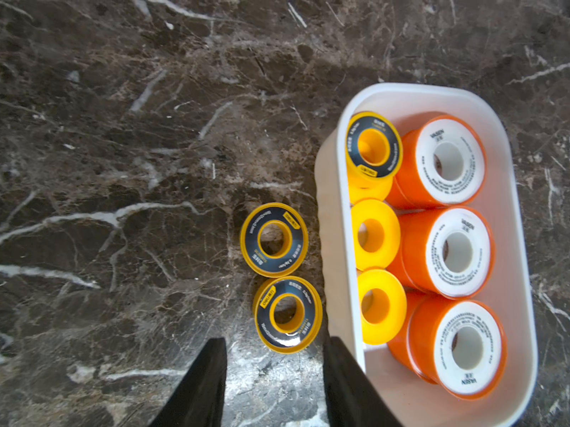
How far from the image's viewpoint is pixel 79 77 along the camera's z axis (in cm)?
17.2

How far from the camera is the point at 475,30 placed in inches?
12.15

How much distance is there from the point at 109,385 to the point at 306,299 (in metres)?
0.155

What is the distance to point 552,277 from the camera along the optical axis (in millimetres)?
318

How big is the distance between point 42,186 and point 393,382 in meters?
0.317

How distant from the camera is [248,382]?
194 mm

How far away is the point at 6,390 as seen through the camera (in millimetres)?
147

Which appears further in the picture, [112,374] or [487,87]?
[487,87]

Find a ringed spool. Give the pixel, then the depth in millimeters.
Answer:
(353, 148), 191 millimeters

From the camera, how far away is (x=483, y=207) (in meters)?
0.230

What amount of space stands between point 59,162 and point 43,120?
0.099ft

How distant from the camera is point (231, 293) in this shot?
7.67 inches

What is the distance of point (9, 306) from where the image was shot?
0.492ft

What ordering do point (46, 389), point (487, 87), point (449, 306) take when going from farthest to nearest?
point (487, 87) > point (449, 306) > point (46, 389)

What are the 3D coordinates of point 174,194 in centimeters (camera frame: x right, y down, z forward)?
(-8.9, -1.4, 18.6)

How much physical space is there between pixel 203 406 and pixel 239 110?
19.6 cm

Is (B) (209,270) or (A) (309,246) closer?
(B) (209,270)

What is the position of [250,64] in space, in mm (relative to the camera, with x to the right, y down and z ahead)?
(-31, -126, 214)
